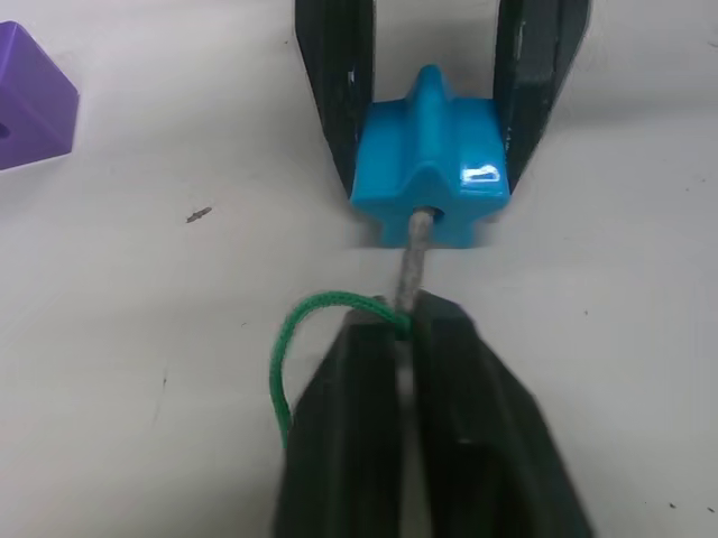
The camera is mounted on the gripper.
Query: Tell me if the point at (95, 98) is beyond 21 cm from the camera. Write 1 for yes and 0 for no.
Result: 0
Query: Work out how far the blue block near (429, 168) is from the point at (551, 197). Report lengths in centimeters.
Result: Approximately 4.1 cm.
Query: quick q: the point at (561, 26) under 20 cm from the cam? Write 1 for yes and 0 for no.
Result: 1
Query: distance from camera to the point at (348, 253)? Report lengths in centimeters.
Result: Approximately 10.9 cm.
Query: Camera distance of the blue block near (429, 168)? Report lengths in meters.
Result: Approximately 0.087 m.
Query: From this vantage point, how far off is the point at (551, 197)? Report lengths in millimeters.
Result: Approximately 110 mm.
